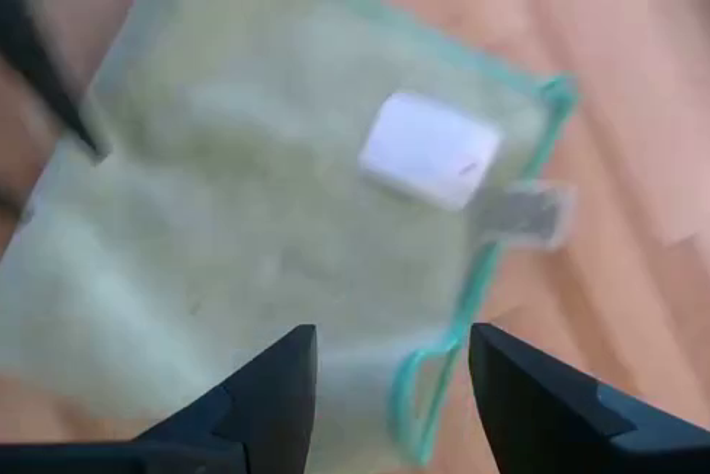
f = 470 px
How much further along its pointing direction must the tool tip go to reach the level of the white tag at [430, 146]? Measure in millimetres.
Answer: 116
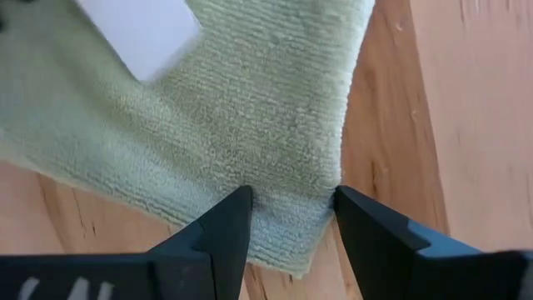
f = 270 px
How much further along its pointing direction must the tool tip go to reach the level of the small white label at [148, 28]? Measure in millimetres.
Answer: 19
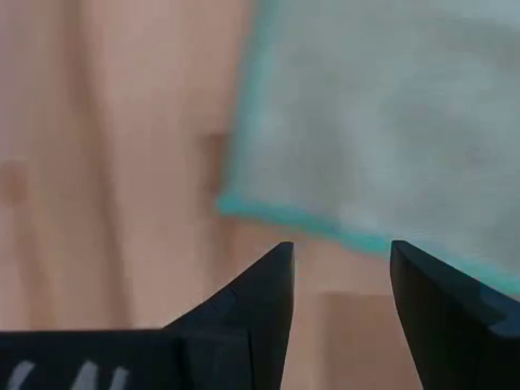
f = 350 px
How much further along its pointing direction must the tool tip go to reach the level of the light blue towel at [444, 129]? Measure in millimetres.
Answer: 23
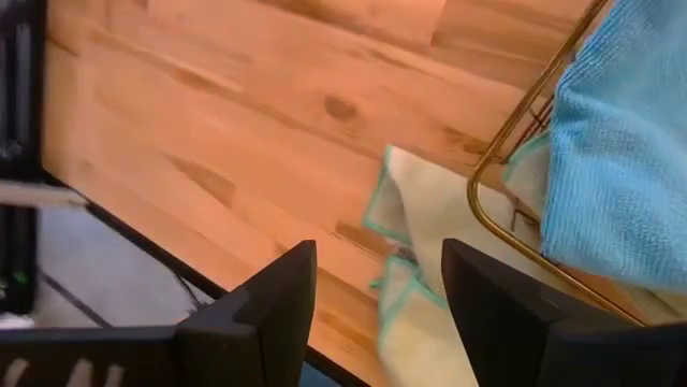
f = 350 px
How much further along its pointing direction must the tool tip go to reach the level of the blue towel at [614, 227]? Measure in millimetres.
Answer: 36
